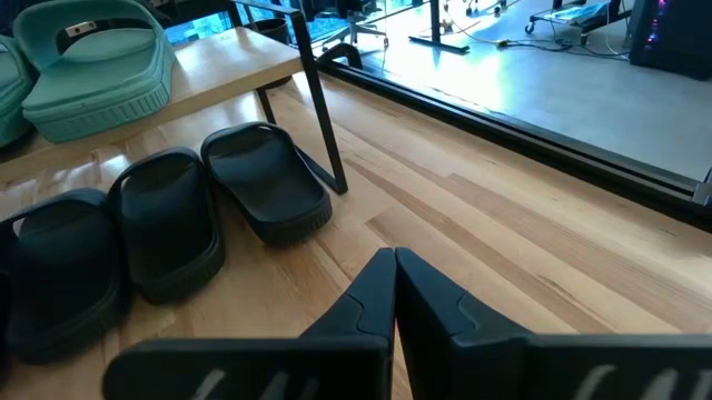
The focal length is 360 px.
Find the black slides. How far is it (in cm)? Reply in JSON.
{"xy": [168, 217], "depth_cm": 35.1}
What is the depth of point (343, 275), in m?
0.297
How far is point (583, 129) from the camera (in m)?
1.928
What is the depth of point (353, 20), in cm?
349.0
